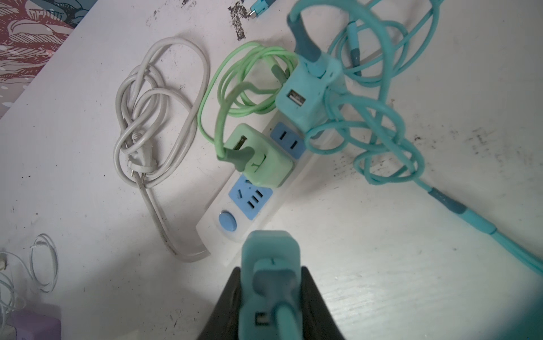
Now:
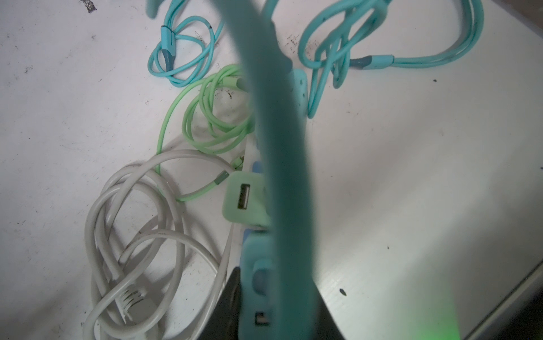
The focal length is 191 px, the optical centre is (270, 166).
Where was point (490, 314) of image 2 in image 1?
out of view
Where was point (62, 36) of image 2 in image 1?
[211, 60]
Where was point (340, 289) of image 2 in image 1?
out of view
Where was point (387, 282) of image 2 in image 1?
out of view
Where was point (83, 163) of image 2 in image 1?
[212, 191]
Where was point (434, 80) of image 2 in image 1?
out of view
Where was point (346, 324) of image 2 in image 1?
out of view
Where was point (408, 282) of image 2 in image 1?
out of view
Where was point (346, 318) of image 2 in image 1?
out of view
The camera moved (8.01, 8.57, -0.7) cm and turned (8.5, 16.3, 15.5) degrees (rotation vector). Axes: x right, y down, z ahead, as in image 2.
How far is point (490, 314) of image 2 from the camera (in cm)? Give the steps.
Same point in image 1: out of view, so can't triangulate
Depth ≈ 14.1 cm
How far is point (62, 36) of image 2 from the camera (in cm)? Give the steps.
Same point in image 1: (211, 60)
Lens distortion: small, but non-square pixels can throw off triangulation
Depth ≈ 22.2 cm
